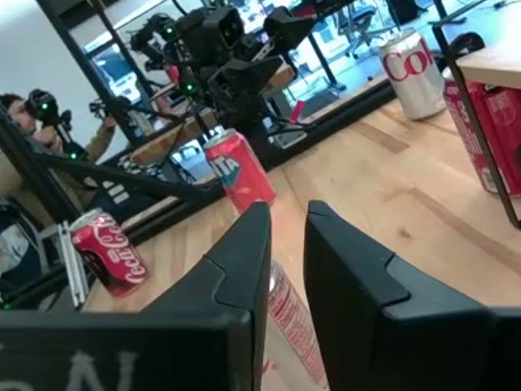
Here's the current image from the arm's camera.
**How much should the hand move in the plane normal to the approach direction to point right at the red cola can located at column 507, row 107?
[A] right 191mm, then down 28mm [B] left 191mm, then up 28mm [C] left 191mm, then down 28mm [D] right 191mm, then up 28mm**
A

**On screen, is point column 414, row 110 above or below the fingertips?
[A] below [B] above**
B

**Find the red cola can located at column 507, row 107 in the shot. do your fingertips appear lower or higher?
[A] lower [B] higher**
A

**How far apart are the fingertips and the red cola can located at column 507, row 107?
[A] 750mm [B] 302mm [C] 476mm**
B

